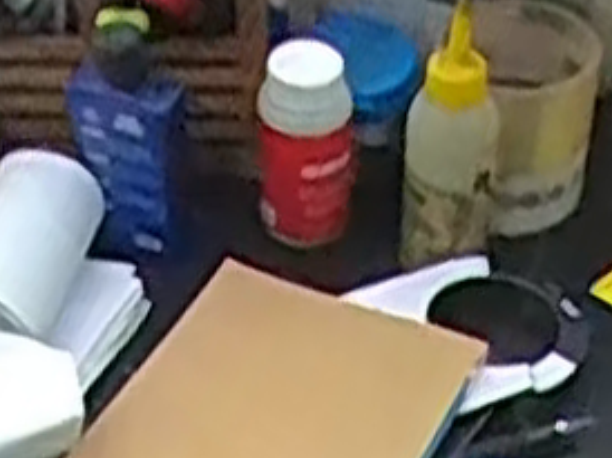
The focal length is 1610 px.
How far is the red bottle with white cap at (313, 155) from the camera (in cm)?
76.9
